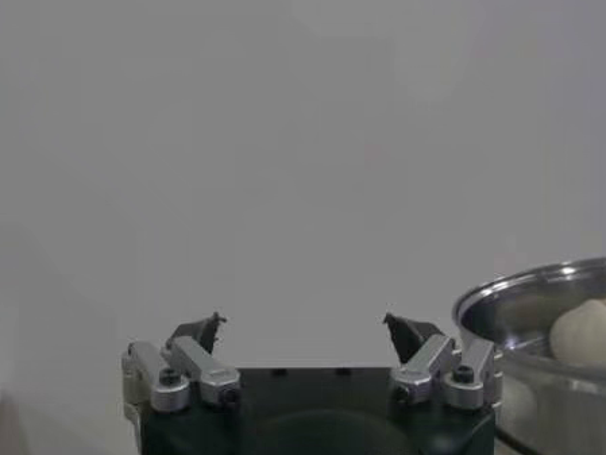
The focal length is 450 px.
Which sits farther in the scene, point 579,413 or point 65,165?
point 65,165

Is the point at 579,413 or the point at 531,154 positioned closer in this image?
the point at 579,413

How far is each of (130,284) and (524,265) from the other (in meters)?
0.580

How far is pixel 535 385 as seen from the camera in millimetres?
279

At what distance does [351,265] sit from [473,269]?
0.594ft

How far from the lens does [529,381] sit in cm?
28.1

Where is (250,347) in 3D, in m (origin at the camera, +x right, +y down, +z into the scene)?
(-0.079, 0.179, 0.661)

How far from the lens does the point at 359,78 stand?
62.2 centimetres

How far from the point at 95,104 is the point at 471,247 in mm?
577

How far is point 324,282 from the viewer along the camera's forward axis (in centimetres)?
65.6

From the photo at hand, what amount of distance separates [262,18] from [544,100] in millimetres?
412

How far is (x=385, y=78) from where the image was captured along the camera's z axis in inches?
24.55

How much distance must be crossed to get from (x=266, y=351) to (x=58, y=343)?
308 mm

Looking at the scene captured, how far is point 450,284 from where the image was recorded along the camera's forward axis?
670 mm

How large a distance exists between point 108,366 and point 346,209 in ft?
1.380

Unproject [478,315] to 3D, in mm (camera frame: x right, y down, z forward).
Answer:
(164, 82, 426)

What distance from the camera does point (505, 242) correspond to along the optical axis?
66.6 centimetres

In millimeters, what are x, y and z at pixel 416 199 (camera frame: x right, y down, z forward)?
(163, -41, 649)

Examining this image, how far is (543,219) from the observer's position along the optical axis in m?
0.662

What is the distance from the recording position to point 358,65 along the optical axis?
61.9 centimetres

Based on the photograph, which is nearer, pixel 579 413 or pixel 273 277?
pixel 579 413
